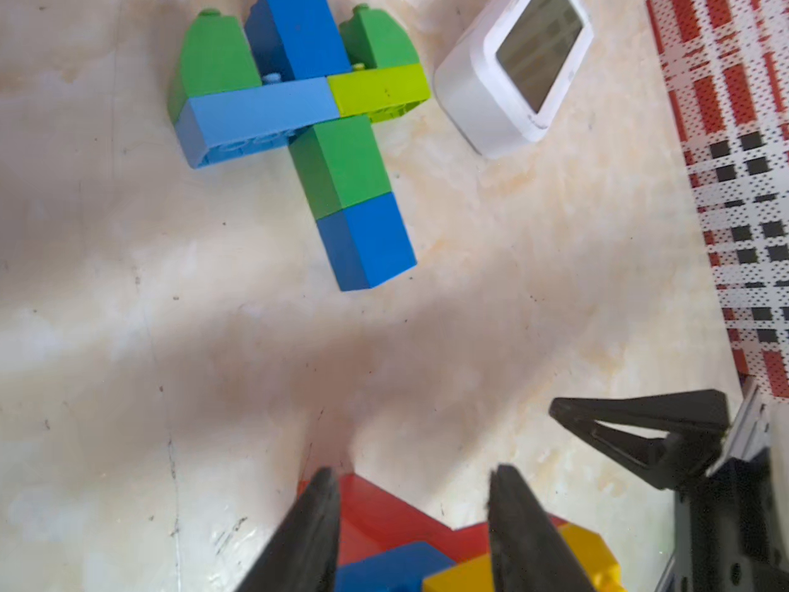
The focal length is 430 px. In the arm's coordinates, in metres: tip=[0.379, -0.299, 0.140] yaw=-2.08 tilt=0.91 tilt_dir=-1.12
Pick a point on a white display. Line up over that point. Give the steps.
White display: pixel (504, 74)
Going straight down, the gripper lands at: (249, 423)
Error right in the picture ≈ 0.121 m
Error up in the picture ≈ 0.185 m
Picture right, in the arm's axes = (cos(yaw), sin(yaw)) = (cos(-2.08), sin(-2.08)) = (-0.487, -0.873)
Picture up, in the arm's axes = (-sin(yaw), cos(yaw)) = (0.873, -0.487)
Move = error right * picture right + error up * picture up = 0.121 * (-0.487, -0.873) + 0.185 * (0.873, -0.487) = (0.103, -0.196) m
Target = tip + move = (0.379, -0.299) + (0.103, -0.196) = (0.482, -0.495) m
Length of the move = sqrt(0.103^2 + (-0.196)^2) = 0.221 m
Lined up to begin with (within 0.02 m)? 0.221 >= 0.02, so no
